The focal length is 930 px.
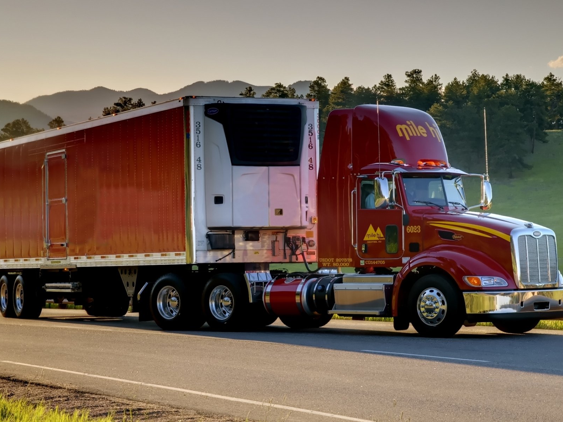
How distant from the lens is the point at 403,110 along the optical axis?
17236mm

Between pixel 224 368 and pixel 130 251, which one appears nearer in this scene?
pixel 224 368

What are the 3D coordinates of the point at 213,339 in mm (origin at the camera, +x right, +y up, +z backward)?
(-1180, -2216, -16048)

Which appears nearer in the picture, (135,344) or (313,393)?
(313,393)

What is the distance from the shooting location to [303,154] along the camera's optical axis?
18.7 m

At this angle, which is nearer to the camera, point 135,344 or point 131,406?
point 131,406

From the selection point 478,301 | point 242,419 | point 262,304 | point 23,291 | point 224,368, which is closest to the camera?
point 242,419

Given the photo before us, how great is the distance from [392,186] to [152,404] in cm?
809

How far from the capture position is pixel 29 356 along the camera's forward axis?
14.1 metres

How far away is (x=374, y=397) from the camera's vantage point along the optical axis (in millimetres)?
9358

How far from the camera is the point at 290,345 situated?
48.0 ft

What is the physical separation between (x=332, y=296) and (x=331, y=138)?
302 cm

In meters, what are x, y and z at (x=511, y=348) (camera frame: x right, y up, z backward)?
(3.32, -1.99, -13.51)

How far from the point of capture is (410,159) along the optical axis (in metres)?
16.7

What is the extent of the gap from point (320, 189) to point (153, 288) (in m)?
3.98

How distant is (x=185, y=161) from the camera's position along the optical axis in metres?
18.0

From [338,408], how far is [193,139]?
32.5ft

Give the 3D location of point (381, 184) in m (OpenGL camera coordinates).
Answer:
(1.71, 0.46, -15.94)

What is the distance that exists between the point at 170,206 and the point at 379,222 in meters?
4.37

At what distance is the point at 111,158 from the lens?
20138 mm

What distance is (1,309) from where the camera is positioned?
25520mm

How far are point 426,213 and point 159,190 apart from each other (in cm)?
561

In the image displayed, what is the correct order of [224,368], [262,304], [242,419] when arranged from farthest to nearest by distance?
[262,304] > [224,368] > [242,419]
